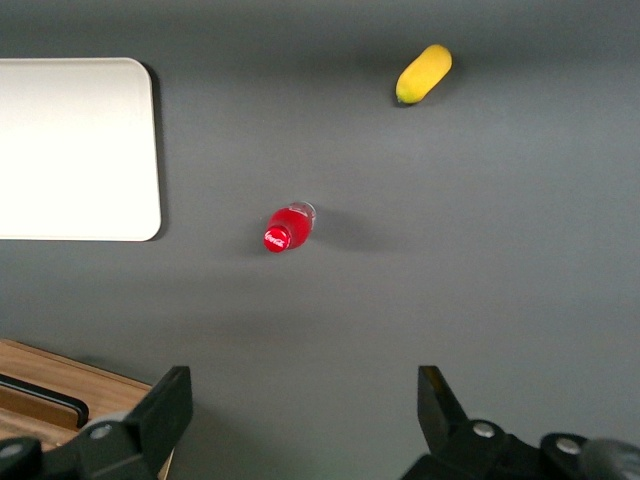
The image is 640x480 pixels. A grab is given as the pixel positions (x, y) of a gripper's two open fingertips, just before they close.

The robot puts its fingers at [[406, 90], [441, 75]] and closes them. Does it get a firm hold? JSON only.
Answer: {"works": false, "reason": "too_narrow"}

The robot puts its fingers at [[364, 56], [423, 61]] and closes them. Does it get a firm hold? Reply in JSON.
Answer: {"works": false, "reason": "finger_hits_object"}

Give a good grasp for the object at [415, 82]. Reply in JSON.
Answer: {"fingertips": [[405, 60], [437, 93]]}

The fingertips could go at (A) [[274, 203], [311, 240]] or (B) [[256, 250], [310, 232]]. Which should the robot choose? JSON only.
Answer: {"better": "B", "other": "slips"}

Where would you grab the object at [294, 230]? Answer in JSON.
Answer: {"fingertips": [[265, 213], [303, 248]]}

